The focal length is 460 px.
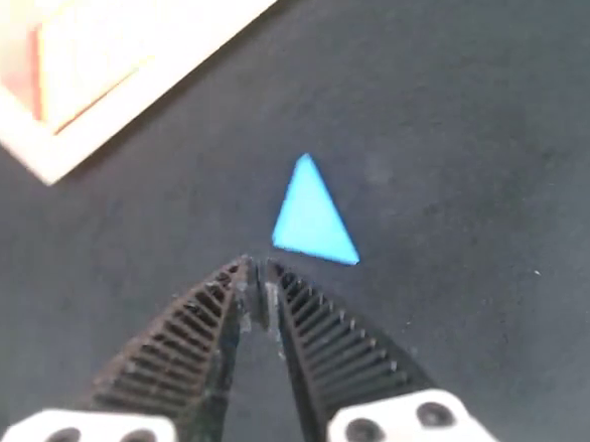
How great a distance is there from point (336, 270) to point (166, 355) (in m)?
0.10

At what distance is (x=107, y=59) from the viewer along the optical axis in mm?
146

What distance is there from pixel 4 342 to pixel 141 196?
0.08m

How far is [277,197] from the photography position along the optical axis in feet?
0.56

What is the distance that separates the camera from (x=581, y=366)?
0.745 feet

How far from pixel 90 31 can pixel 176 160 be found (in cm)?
4.8

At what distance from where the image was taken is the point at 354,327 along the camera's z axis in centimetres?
10.2

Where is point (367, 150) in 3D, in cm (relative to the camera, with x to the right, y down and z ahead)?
(2.7, -2.6, 17.0)

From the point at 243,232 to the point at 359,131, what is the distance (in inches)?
2.28

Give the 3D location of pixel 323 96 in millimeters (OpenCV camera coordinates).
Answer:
(10, -44, 160)

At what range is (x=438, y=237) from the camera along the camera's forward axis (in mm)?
188

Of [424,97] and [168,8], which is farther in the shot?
[424,97]

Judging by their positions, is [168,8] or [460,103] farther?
[460,103]

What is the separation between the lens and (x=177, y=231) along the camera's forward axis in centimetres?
17.1

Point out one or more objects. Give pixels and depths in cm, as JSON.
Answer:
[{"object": "dark desk", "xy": [480, 126], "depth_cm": 17.3}, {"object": "narrow orange-red strip", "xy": [35, 81], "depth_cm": 14.5}, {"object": "square wooden tray", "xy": [158, 68], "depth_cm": 14.9}]

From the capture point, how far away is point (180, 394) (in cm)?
8.5

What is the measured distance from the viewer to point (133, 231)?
6.65 inches

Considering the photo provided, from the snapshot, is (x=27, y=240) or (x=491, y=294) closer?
(x=27, y=240)
